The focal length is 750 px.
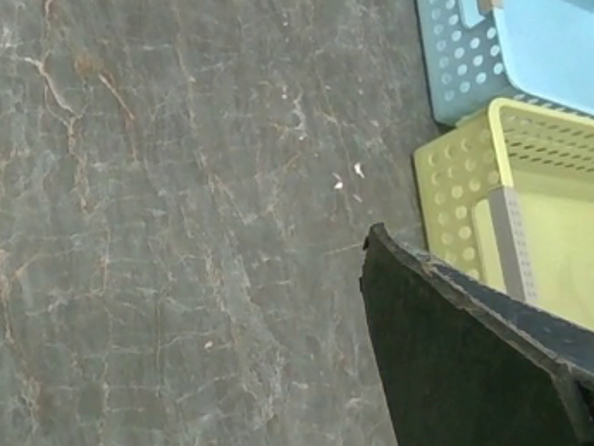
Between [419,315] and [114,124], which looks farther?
[114,124]

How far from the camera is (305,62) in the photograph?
54.3 centimetres

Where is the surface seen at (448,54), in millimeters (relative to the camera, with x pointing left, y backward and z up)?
(-115, -604, 132)

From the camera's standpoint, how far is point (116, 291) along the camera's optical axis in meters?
0.402

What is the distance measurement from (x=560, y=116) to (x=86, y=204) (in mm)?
347

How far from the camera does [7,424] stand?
1.142ft

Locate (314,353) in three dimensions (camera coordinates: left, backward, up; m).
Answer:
(-0.008, -0.477, -0.080)

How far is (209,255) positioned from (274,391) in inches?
3.46

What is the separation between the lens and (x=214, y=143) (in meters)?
0.471

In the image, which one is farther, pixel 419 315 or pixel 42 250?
pixel 42 250

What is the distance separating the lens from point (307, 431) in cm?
45.8

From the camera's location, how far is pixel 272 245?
1.574 ft

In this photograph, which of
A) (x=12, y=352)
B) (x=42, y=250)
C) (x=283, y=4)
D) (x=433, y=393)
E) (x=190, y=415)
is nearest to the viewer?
(x=433, y=393)

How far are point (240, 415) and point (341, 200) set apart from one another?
169 millimetres

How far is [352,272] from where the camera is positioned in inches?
20.28

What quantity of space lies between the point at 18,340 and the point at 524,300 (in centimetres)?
29.8

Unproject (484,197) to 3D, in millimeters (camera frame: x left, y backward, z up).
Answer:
(-120, -519, 18)

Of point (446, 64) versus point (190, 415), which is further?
point (446, 64)

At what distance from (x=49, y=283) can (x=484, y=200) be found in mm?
290

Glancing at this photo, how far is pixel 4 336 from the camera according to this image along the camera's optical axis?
357mm

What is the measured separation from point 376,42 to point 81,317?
33.6 cm

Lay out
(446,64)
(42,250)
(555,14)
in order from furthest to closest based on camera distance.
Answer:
(555,14) > (446,64) > (42,250)

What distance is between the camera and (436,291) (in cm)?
11.7
